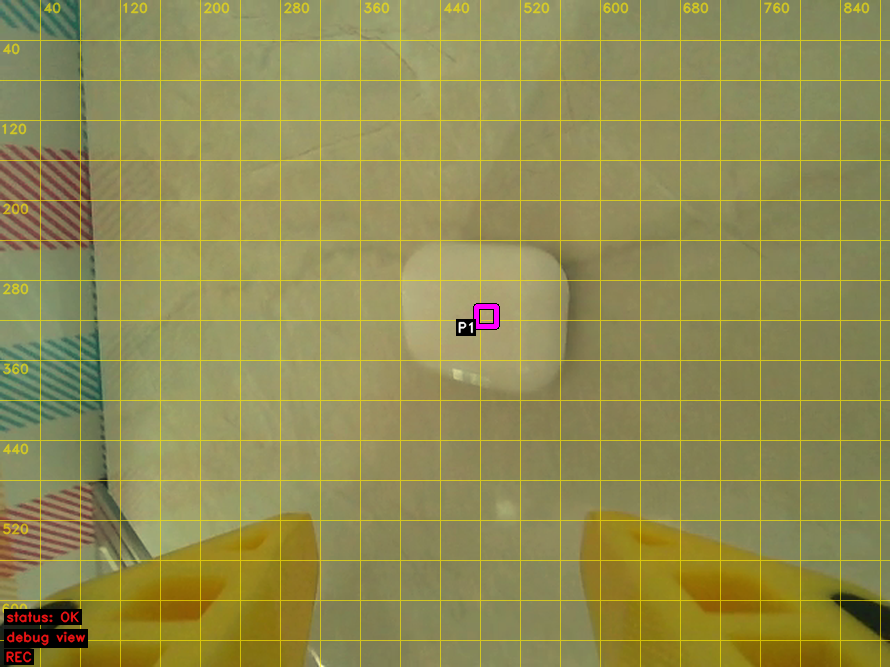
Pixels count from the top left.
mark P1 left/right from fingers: right: 12 mm
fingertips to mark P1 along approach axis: 79 mm
